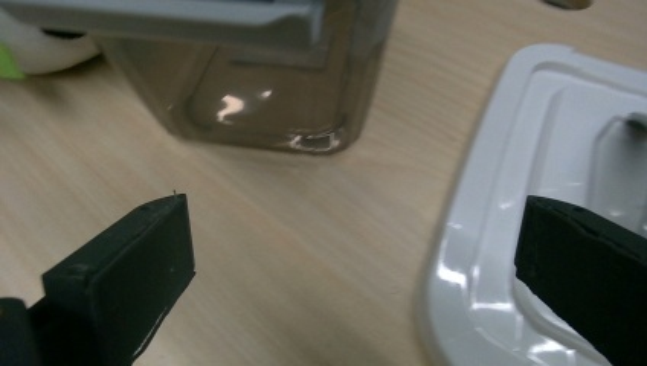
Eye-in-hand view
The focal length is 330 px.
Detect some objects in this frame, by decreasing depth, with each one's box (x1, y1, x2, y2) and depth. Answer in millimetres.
1. white plastic lid: [423, 44, 647, 366]; 209 mm
2. white plush toy: [0, 9, 99, 79]; 203 mm

